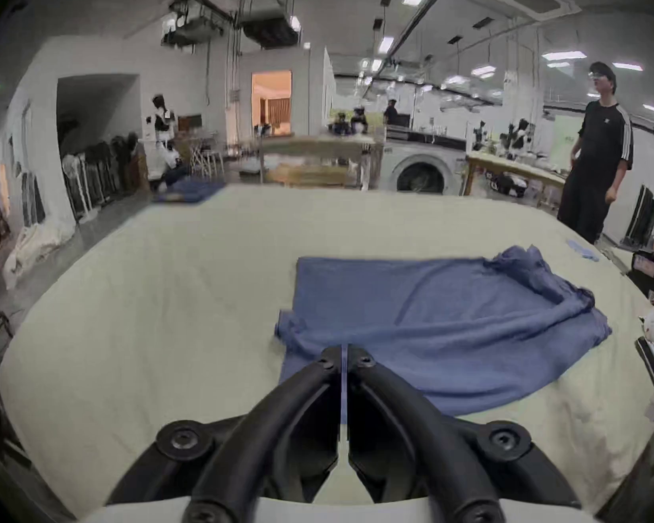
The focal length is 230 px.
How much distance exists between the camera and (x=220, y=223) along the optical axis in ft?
1.93

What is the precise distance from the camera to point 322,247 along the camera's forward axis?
1.623 feet

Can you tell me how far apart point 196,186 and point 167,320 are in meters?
0.70

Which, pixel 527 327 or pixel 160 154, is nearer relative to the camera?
pixel 527 327

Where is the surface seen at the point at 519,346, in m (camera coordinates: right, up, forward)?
(0.299, -0.142, 0.255)

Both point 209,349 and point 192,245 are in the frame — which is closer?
point 209,349

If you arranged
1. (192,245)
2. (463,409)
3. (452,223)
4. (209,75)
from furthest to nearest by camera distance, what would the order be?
(209,75), (452,223), (192,245), (463,409)

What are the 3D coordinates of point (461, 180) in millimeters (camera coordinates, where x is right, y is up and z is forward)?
(935, 560, 1324)

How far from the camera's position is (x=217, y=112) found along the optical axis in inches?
174.84

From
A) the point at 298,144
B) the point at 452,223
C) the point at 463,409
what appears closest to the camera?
the point at 463,409

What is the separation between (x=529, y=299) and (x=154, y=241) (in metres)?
0.89

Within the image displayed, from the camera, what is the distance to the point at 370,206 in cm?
74.0

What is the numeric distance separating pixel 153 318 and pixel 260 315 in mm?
185

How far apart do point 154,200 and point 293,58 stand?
612.7 centimetres

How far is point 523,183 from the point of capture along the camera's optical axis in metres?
3.01

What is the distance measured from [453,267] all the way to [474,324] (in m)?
0.15

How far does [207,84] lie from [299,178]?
17.407 ft

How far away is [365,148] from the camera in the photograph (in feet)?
4.46

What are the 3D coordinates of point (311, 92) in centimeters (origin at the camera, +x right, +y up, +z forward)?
(-46.2, 438.2, 481.0)

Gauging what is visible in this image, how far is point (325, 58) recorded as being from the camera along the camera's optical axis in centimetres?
438.5

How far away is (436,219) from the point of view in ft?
2.18

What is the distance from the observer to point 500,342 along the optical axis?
26.8cm

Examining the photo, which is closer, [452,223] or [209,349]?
[209,349]
